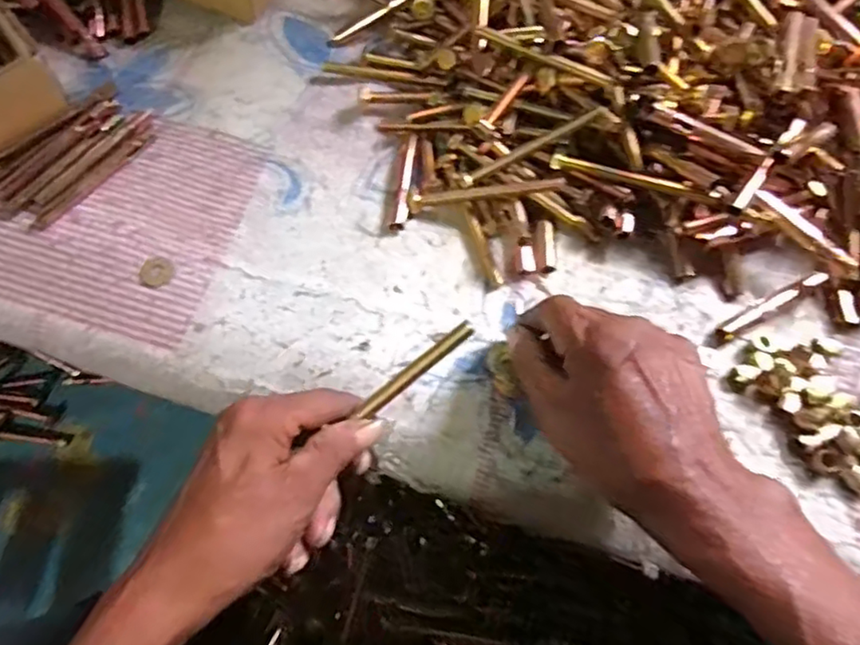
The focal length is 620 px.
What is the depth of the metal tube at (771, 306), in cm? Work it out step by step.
Opposite edges: (714, 337), (825, 273)
Physical span ≈ 8.4 cm
Span in pixels = sqrt((825 - 714)^2 + (337 - 273)^2) = 128 px
Depth = focal length * physical span / span in pixels = 620 * 8.4 / 128 = 40.7 cm
